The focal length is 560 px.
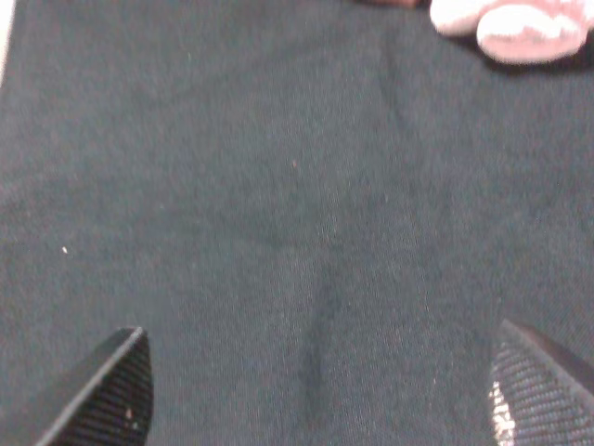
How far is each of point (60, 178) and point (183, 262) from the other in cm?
11.5

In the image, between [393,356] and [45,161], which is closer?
[393,356]

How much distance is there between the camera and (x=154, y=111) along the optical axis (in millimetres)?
430

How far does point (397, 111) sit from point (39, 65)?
28.6cm

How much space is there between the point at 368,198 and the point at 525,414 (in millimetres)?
297

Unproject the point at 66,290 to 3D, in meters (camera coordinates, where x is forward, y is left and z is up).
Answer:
(0.372, 0.154, -0.042)

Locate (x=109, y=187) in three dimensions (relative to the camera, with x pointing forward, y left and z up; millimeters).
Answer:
(404, 137, 28)

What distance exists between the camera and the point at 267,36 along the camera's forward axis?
457mm

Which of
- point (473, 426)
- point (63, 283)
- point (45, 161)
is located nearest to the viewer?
point (473, 426)

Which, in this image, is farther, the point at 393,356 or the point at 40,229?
the point at 40,229

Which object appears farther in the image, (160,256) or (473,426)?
(160,256)

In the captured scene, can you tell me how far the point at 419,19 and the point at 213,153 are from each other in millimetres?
201

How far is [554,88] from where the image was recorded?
0.427m

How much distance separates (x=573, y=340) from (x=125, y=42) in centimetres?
39.5

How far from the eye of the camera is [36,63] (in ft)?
1.494

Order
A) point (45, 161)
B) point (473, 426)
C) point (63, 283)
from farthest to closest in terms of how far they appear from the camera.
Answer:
point (45, 161) > point (63, 283) > point (473, 426)

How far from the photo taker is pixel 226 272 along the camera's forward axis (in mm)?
372

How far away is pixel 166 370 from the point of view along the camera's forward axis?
0.347 meters

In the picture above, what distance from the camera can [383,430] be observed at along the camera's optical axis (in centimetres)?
32.6

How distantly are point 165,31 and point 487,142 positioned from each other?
271 mm

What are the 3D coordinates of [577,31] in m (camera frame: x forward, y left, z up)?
(0.404, -0.196, 0.139)

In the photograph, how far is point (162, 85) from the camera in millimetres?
441

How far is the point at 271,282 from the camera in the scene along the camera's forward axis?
1.207 ft
